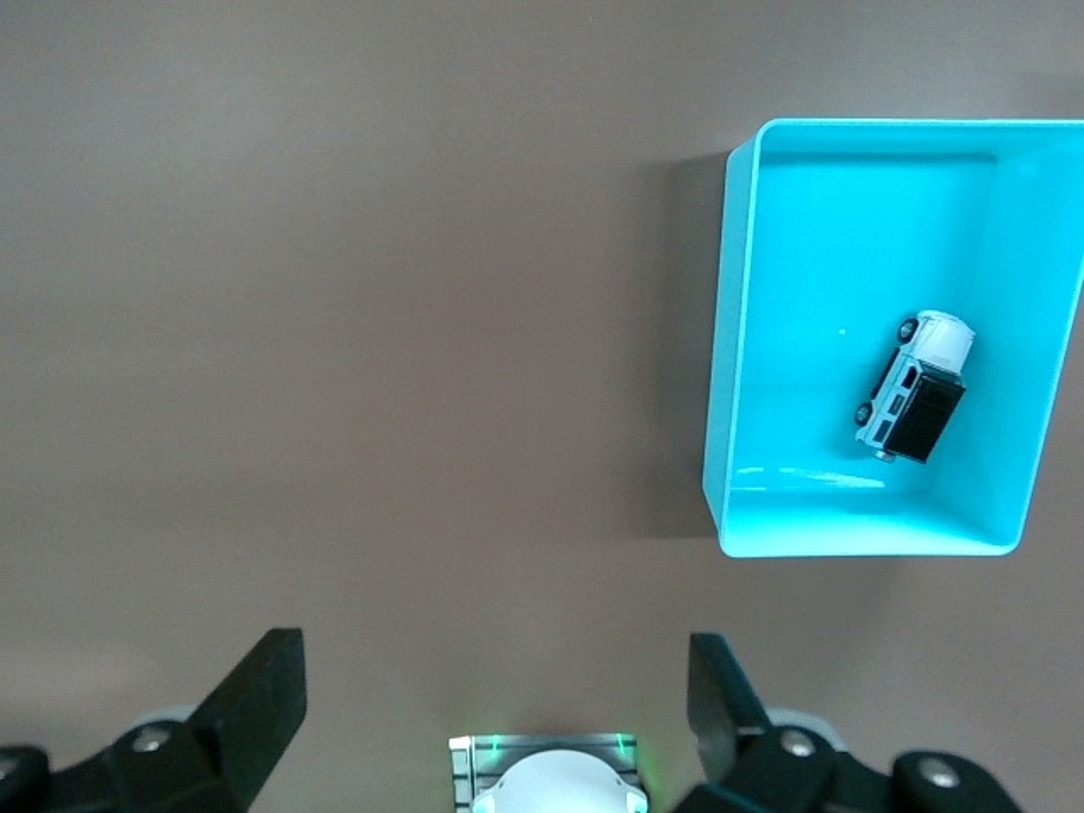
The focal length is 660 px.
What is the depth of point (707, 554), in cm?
63.0
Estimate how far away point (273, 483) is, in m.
0.602
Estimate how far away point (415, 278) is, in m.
0.549
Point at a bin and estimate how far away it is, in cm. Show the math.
Position in the image: (730, 373)
Endpoints: (892, 555), (895, 120)
Size in the image = sqrt((895 - 892)^2 + (555 - 120)^2) = 435 px
True size ≈ 32.4 cm
Distance from the camera = focal length * true size / size in the image = 660 * 32.4 / 435 = 49.2 cm
